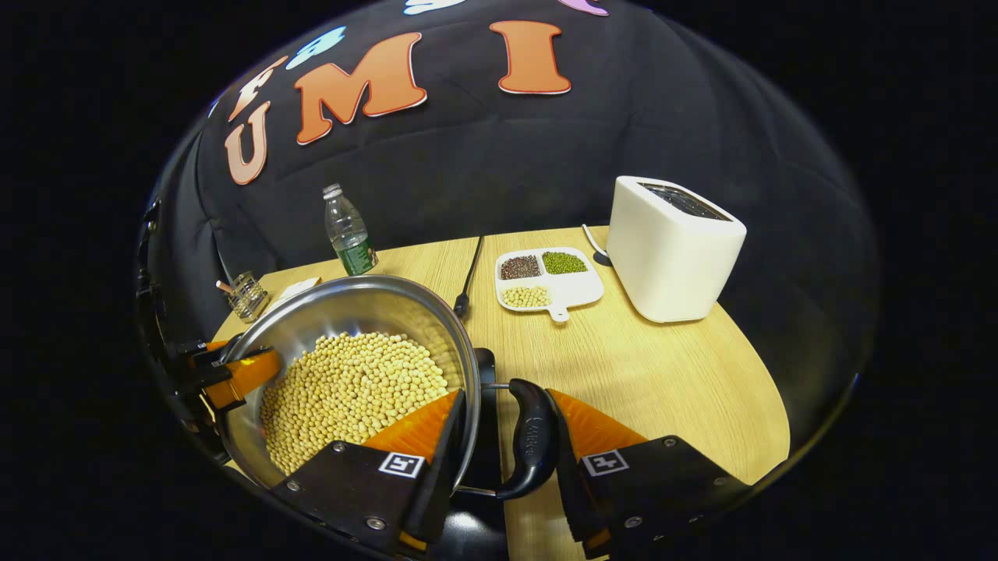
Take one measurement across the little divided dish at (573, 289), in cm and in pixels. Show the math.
Actual size ≈ 15.4 cm
Edges: (496, 288), (601, 281)
Size in the image = √((601 - 496)² + (288 - 281)²) = 105 px
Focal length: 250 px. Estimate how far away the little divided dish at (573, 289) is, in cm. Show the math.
Distance from the camera = focal length × actual size / size in the image = 250 × 15.4 / 105 = 36.7 cm
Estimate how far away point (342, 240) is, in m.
0.32
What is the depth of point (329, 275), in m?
0.50
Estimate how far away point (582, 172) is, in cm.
50.1
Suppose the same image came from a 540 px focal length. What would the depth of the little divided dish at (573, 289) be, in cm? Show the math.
Distance from the camera = focal length × actual size / size in the image = 540 × 15.4 / 105 = 79.2 cm
